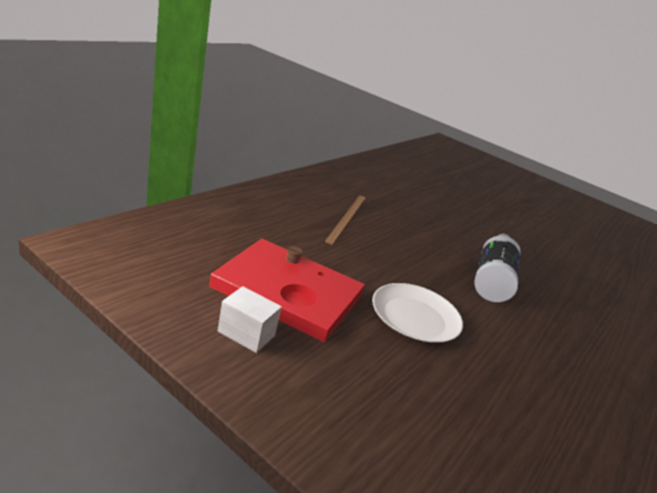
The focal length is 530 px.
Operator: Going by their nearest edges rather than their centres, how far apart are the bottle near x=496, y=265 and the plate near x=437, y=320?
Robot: Approx. 0.081 meters.
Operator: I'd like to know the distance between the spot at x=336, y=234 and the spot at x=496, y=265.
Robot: Approx. 0.279 meters.
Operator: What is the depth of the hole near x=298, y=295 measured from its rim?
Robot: Approx. 0.013 meters.
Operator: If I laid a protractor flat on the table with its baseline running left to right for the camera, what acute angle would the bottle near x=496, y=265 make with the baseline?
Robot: Approx. 69 deg.
